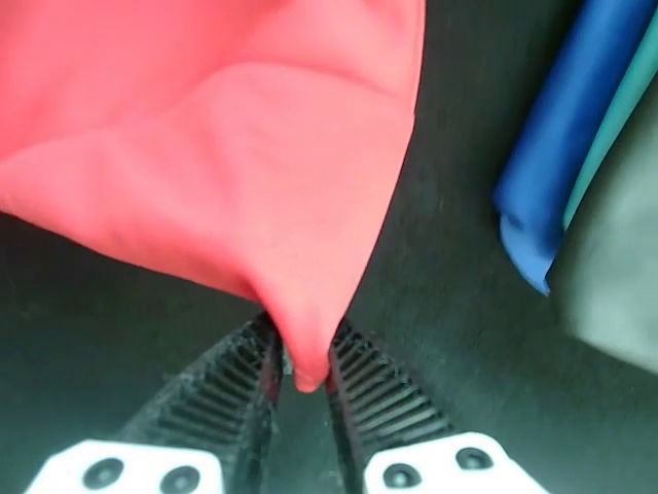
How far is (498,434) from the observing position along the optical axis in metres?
0.247

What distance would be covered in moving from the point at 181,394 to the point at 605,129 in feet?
0.637

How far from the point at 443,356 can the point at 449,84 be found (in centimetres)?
13.2

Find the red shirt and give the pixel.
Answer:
[226,155]

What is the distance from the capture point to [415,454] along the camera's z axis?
0.256ft

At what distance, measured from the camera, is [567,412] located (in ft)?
0.809

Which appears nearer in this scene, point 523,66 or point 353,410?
point 353,410

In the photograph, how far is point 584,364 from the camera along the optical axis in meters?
0.243

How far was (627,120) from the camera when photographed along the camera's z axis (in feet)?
0.570

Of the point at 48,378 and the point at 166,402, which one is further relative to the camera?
the point at 48,378

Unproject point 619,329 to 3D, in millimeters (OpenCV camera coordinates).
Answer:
(103, 31, 163)

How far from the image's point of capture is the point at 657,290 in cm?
16.3

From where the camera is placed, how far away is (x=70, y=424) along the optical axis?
236 mm

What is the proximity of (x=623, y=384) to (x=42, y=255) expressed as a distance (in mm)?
298

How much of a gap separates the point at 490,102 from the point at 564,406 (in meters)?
0.161

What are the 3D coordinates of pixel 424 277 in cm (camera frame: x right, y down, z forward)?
(5.0, 1.9, 23.0)

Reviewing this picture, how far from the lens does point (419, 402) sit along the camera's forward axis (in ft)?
0.301

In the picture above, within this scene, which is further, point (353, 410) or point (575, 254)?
point (575, 254)
